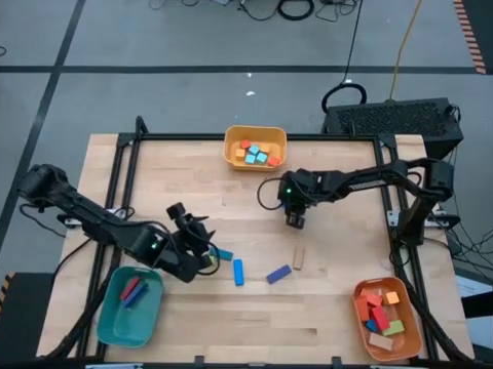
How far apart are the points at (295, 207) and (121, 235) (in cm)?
51.7
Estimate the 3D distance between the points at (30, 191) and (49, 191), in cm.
3.9
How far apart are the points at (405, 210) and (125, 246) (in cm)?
73.2
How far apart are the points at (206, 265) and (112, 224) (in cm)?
25.6
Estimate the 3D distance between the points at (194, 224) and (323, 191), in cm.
33.4
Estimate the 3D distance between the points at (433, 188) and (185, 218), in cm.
57.9
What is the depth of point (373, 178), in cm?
74.1
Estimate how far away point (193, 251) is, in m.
0.836
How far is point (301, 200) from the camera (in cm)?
95.0
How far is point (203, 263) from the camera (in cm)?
82.1
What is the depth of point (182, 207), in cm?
82.1
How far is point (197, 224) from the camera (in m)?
0.777
